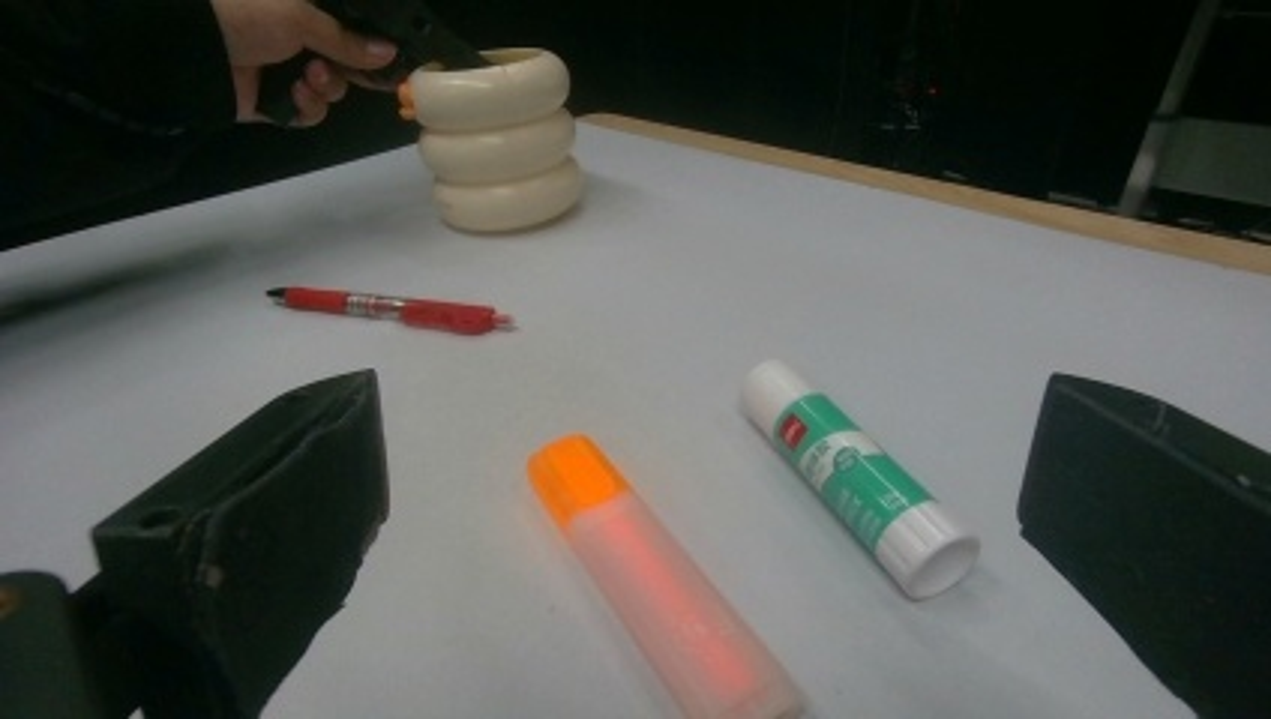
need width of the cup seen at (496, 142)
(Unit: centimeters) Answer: 9.6 cm
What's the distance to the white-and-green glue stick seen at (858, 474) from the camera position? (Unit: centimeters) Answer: The depth is 20.1 cm.
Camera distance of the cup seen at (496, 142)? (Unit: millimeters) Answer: Roughly 394 mm.
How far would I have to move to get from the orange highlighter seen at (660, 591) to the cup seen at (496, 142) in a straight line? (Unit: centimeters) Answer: 30.4 cm
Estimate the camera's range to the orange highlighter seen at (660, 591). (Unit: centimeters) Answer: I'd estimate 17.8 cm.
